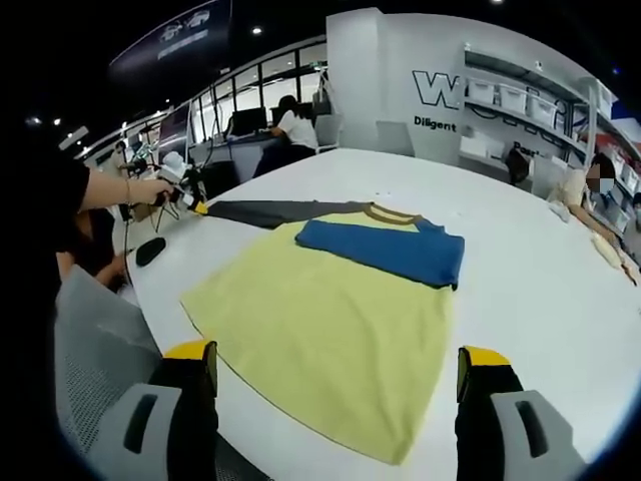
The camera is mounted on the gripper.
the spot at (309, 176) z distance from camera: 69 cm
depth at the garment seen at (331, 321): 25 cm
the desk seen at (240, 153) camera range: 204 cm
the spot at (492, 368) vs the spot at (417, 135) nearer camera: The spot at (492, 368)
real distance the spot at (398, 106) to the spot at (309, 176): 217 cm
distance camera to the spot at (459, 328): 22 cm
